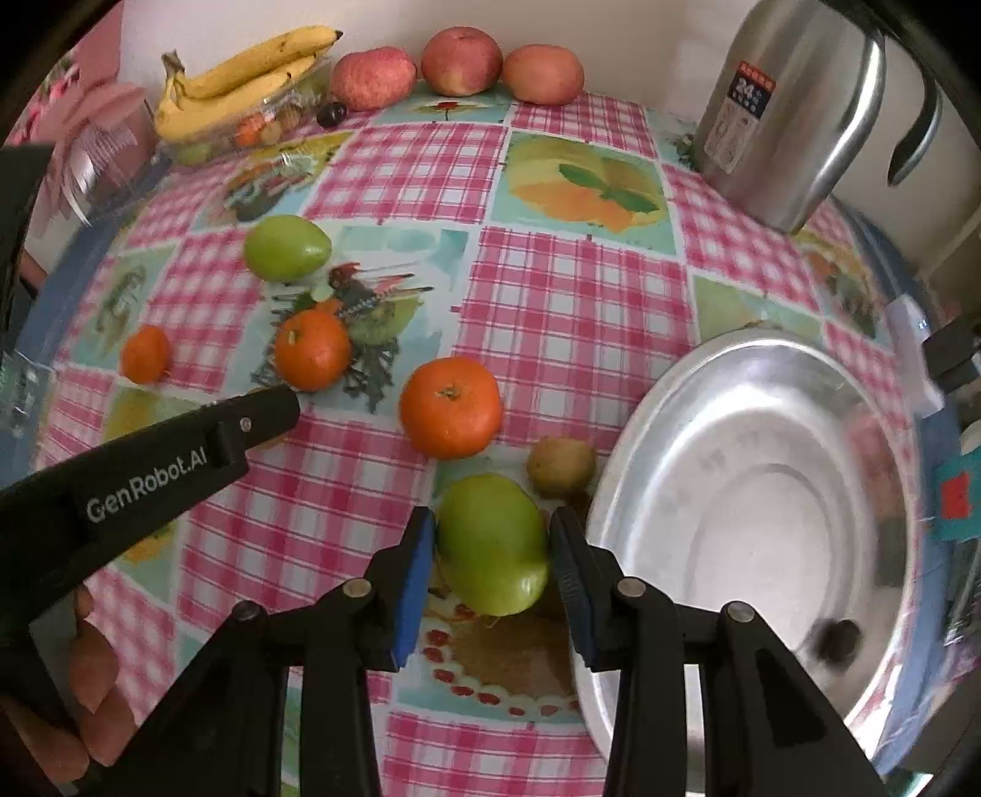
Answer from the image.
Where, left or right, would the plate located at (751,480) be in a left-right mirrored copy of the picture?
1. right
2. left

2.

In a left-right mirrored copy of this photo, which side shows the plate located at (751,480), left or right?
1. left
2. right

1.

